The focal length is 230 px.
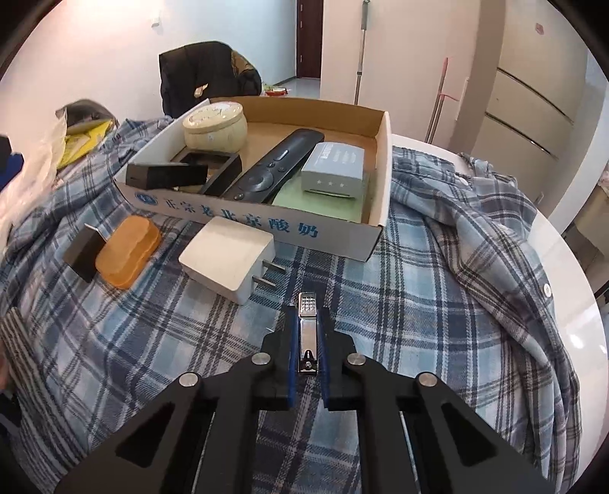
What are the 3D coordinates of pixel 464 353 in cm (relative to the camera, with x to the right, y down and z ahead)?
(10.6, 6.6, 11.7)

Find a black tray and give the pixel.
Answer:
[212,167]

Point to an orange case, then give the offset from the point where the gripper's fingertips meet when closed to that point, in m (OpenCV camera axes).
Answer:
[127, 251], offset (-0.134, -0.038, 0.011)

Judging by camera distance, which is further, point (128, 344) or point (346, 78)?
point (346, 78)

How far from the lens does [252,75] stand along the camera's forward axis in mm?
1038

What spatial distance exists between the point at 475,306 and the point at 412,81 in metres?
1.52

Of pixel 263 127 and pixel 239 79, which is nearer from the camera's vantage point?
pixel 263 127

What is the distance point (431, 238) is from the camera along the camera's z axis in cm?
17.3

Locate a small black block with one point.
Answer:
[81, 253]

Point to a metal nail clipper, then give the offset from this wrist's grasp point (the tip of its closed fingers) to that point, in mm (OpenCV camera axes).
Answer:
[308,338], offset (1, 4, -22)

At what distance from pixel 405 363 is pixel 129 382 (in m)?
0.17

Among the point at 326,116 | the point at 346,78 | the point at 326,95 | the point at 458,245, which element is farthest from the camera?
the point at 326,95

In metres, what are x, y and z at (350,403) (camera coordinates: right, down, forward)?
(0.015, 0.049, 0.064)

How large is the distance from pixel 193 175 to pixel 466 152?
51.60 inches

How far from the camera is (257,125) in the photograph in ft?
0.88

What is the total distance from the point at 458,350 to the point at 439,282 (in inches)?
2.05

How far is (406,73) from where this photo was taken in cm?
100.5

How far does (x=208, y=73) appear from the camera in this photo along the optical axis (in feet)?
3.16

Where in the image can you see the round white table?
[571,304]

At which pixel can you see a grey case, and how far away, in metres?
(333, 165), 0.177 metres

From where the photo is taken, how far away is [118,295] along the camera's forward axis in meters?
0.13

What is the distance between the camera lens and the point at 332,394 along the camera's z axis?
6.5 cm

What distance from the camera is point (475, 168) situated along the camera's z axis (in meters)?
0.24
